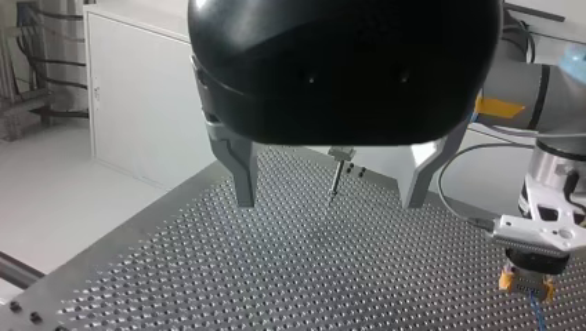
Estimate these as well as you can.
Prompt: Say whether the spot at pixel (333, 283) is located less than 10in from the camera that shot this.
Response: No

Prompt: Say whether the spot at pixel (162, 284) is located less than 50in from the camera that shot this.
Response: Yes

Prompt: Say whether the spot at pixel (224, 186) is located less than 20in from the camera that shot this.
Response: No

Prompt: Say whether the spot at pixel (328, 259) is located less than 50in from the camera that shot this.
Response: Yes

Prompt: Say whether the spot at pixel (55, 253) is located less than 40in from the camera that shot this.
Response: No

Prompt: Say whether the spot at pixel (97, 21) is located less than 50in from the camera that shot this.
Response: No

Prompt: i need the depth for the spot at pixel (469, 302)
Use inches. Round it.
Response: 26in

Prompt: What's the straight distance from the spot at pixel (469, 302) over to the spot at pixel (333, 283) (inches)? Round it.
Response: 9in

